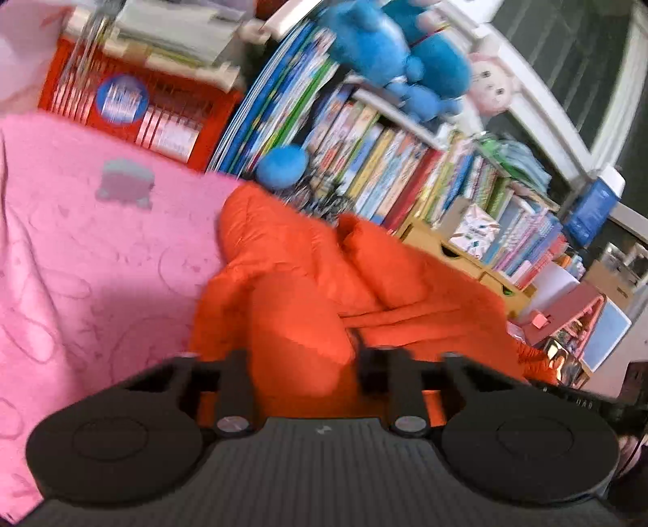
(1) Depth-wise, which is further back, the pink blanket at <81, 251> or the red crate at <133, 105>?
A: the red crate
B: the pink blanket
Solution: A
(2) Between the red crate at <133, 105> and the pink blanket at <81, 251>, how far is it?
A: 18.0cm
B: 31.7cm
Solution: B
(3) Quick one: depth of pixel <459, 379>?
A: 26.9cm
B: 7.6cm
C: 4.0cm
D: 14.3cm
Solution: B
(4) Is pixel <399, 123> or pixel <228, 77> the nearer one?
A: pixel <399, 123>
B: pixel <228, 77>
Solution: B
